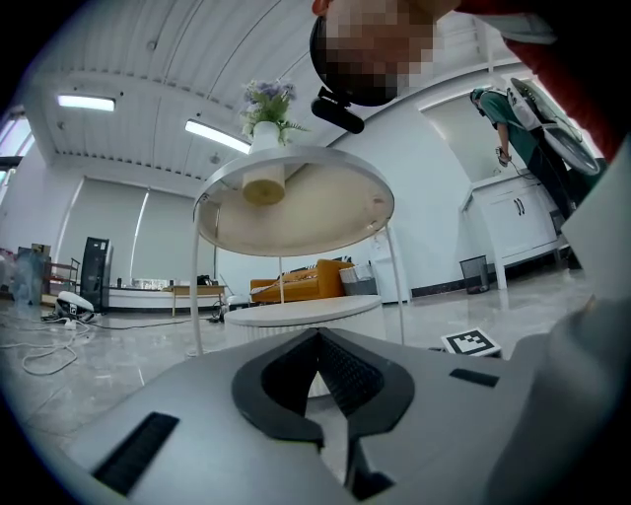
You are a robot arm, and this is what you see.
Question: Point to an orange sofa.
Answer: <295, 287>

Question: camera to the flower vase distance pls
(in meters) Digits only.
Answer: 0.3

